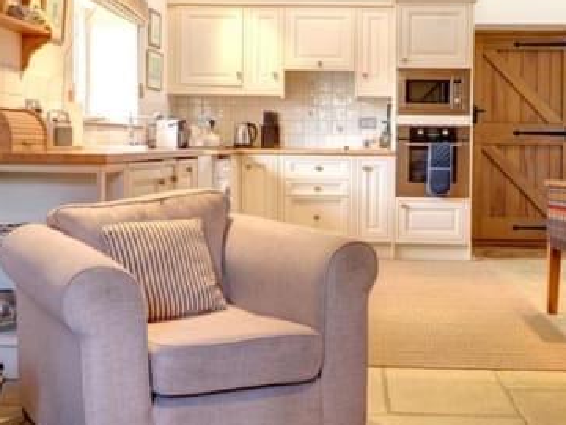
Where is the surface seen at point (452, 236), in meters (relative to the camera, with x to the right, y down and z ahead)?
(1.38, 0.20, 6.94)

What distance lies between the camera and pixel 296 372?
2.36m

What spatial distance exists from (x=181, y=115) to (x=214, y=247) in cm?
459

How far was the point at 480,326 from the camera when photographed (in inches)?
175

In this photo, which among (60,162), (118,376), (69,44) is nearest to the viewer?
(118,376)

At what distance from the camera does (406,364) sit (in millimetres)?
3687

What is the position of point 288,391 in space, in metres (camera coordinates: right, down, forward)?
(0.02, 0.50, 2.38)

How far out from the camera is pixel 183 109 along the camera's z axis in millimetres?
7400

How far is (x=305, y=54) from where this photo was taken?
7.07m

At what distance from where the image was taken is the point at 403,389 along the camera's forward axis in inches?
130

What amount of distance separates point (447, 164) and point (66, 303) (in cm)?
522

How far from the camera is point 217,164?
246 inches

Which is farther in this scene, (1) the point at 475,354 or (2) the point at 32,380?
(1) the point at 475,354

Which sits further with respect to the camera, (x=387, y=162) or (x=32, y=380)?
(x=387, y=162)

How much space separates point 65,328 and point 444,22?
540cm

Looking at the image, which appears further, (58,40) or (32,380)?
(58,40)

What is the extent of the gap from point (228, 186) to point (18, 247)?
4.10m

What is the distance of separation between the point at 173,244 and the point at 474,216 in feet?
18.5

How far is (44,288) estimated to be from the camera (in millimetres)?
2143

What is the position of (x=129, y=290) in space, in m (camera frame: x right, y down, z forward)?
(-0.38, 0.19, 2.08)

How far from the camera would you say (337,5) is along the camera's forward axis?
7059 millimetres

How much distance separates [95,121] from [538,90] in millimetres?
4419

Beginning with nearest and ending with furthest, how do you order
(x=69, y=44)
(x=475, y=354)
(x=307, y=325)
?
1. (x=307, y=325)
2. (x=475, y=354)
3. (x=69, y=44)
